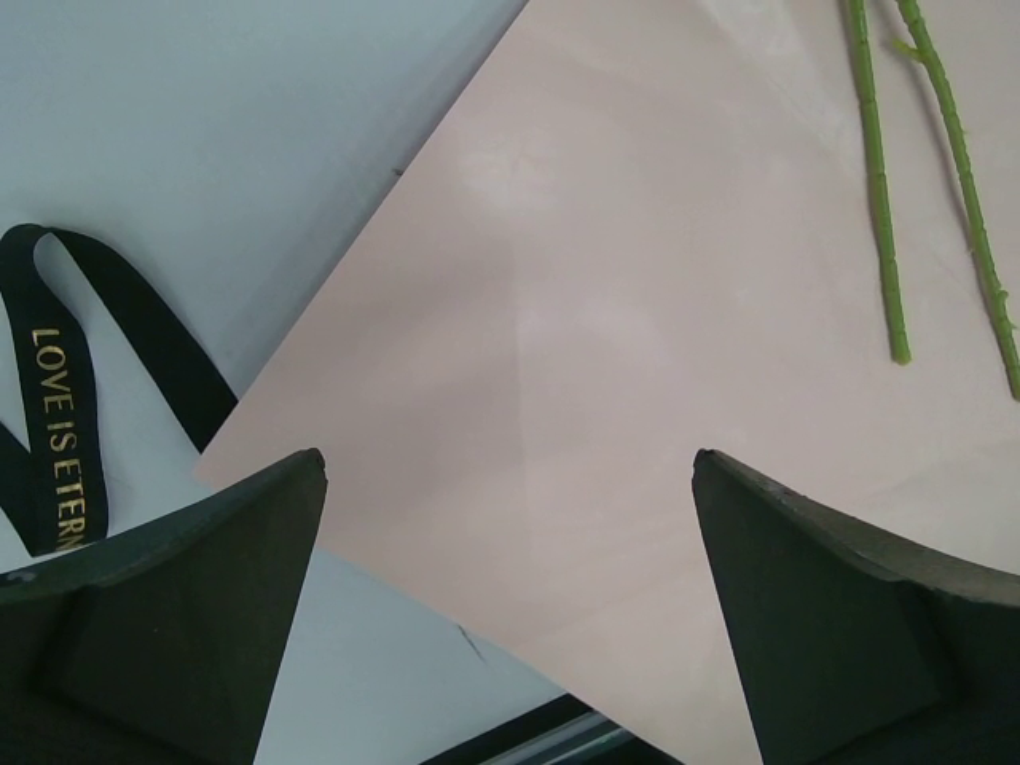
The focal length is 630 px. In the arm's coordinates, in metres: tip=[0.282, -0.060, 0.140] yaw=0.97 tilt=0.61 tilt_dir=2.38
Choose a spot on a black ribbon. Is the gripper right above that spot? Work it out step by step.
Black ribbon: at (54, 502)
Where the gripper would land: (482, 352)
Gap right in the picture: about -0.176 m
Gap up in the picture: about -0.055 m
Picture right, in the arm's axes = (cos(yaw), sin(yaw)) = (cos(0.97), sin(0.97)) = (0.565, 0.825)
Picture up, in the arm's axes = (-sin(yaw), cos(yaw)) = (-0.825, 0.565)
Move = gap right * picture right + gap up * picture up = -0.176 * (0.565, 0.825) + (-0.055) * (-0.825, 0.565) = (-0.054, -0.176) m
Target = tip + move = (0.282, -0.060) + (-0.054, -0.176) = (0.228, -0.236) m
Length of the move = sqrt((-0.054)^2 + (-0.176)^2) = 0.184 m
Lined up (within 0.02 m)? 0.184 >= 0.02, so no
